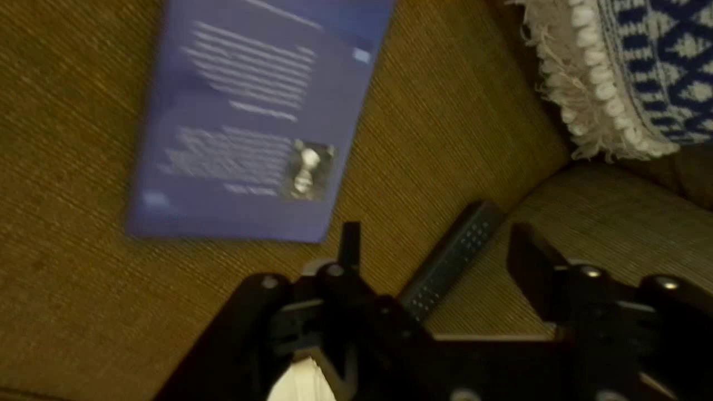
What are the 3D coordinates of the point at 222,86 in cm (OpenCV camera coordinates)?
(-10.1, -8.5, 29.9)

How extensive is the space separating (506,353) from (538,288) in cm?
5.7

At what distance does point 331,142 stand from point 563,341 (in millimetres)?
276

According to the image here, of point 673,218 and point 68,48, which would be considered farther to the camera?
point 673,218

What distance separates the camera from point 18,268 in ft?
0.95

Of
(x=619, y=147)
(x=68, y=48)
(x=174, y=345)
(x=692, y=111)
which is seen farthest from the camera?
(x=619, y=147)

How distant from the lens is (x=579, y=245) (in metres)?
0.41

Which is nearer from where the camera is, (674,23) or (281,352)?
(281,352)

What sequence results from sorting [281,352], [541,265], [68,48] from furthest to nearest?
1. [68,48]
2. [541,265]
3. [281,352]

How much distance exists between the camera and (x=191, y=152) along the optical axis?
0.31 metres

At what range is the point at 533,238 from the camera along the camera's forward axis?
0.483 feet

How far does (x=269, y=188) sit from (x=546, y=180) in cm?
32.6

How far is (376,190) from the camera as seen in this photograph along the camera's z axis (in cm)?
39.0

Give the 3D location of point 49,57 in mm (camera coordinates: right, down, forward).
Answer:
(-196, -92, 259)

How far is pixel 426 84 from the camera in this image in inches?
14.81

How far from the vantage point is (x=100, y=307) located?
0.32 m

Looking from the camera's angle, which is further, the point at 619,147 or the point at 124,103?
the point at 619,147

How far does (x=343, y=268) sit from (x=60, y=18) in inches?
10.32

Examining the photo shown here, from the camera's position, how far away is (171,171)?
30.5 cm

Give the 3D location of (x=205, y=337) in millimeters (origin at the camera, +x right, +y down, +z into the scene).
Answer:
(-35, 31, 94)

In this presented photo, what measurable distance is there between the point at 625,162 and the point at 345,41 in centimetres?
34.9

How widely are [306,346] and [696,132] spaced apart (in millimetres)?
368

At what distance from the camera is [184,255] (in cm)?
33.5
